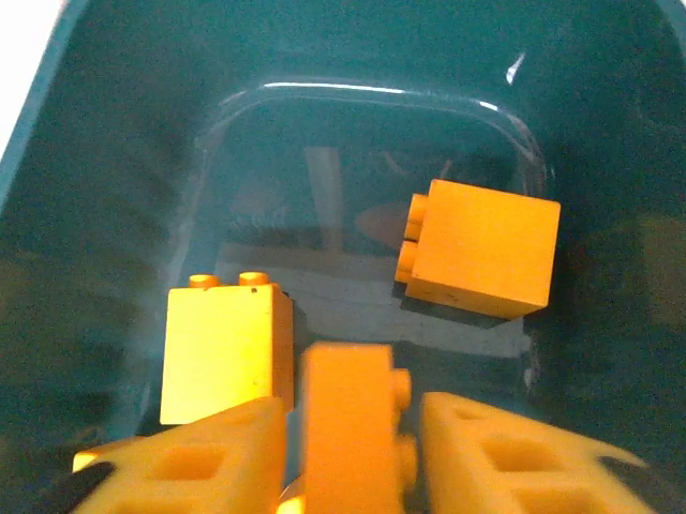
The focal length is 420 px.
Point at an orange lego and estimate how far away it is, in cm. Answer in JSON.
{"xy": [348, 423], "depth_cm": 8.2}
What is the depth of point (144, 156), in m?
0.144
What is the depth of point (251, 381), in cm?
11.7
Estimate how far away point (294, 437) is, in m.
0.141
